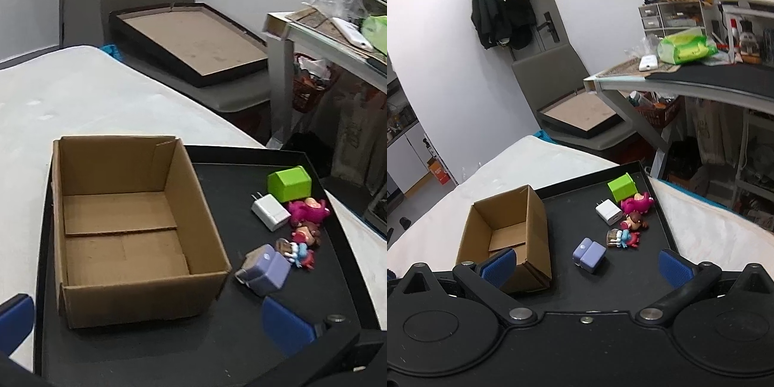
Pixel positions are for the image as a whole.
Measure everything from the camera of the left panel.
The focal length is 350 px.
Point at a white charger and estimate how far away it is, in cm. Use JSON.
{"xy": [269, 211], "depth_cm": 46.4}
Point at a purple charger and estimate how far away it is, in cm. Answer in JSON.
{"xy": [263, 275], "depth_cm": 37.5}
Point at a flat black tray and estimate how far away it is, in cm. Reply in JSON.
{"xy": [190, 41], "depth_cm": 87.1}
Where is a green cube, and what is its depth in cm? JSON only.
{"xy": [290, 184], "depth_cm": 46.9}
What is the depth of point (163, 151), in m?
0.426
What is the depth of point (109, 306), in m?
0.304
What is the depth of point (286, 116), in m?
0.772
